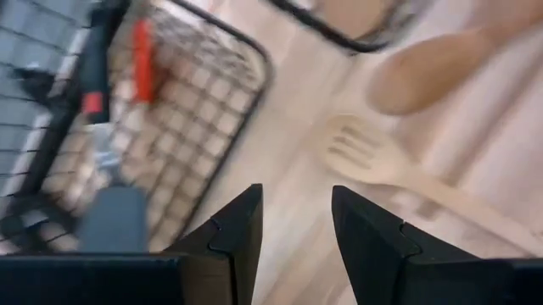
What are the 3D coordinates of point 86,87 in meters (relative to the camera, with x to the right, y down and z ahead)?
(-0.174, -0.063, 0.253)

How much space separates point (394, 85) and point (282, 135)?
12.5 cm

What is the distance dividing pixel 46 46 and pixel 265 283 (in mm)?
374

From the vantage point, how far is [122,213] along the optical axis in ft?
0.864

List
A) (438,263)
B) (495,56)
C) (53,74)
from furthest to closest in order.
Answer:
(53,74)
(495,56)
(438,263)

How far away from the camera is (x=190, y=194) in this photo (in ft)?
1.049

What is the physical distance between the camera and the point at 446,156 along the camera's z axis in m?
0.277

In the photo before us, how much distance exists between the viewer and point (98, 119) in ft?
0.814

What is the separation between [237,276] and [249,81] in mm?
262

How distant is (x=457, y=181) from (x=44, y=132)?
1.529 ft

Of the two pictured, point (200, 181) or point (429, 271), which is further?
point (200, 181)

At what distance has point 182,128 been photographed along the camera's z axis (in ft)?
1.038

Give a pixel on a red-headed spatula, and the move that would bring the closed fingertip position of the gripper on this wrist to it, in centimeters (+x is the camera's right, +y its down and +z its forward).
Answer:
(142, 59), offset (-14.7, -11.8, 17.5)

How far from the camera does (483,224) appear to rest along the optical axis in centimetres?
27.5

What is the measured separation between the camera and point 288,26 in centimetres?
29.3

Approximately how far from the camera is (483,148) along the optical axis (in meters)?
0.272

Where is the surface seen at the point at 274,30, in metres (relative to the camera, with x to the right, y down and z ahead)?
(0.001, -0.134, 0.295)
